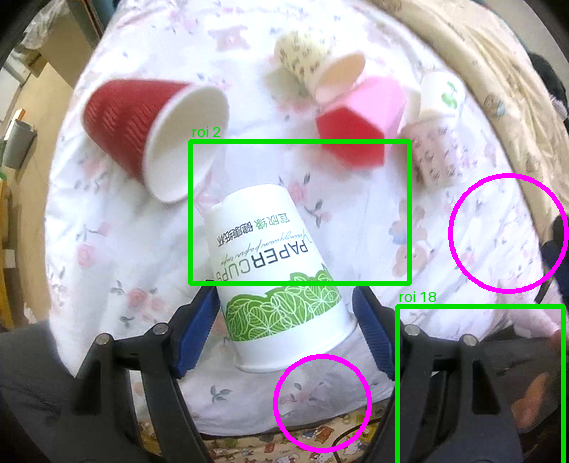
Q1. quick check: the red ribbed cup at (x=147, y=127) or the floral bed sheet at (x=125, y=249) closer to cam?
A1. red ribbed cup

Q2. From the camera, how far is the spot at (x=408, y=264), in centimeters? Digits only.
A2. 18.6

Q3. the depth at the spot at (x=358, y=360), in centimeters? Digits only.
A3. 16.1

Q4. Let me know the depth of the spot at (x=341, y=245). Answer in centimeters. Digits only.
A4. 18.5

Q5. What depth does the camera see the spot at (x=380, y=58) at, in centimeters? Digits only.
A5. 22.8

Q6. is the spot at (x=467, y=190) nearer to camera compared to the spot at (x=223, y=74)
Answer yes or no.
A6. no

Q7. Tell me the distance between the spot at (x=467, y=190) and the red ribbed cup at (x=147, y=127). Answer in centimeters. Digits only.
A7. 34.6

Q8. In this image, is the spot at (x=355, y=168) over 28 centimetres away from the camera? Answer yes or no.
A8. no

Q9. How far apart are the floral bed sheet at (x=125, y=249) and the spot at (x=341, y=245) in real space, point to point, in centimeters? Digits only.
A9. 18.5

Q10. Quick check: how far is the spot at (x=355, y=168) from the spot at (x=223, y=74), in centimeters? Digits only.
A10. 16.9

